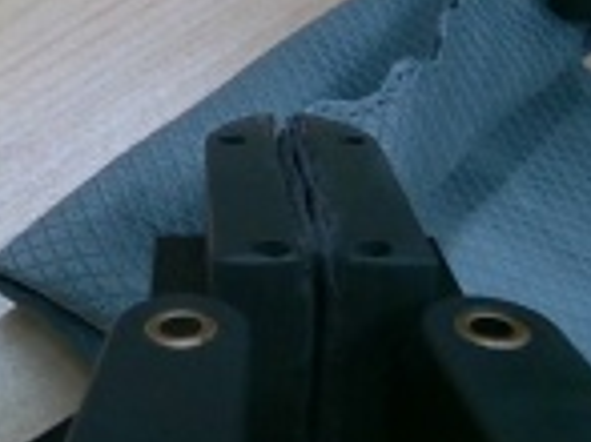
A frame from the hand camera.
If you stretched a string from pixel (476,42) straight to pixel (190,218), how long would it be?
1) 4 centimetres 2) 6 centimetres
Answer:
2
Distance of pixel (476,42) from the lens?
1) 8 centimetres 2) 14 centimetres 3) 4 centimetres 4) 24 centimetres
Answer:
2
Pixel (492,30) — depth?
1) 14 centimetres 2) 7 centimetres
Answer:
1
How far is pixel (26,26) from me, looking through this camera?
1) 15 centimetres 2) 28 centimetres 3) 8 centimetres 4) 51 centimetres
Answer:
1
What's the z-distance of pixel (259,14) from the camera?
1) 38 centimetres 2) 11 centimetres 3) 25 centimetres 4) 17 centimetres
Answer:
4
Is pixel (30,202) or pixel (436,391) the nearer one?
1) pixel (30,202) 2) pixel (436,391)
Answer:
2
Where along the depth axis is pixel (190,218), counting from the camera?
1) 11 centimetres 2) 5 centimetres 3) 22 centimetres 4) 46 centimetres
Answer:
1
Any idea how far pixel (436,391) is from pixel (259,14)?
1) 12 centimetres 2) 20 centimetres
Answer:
1
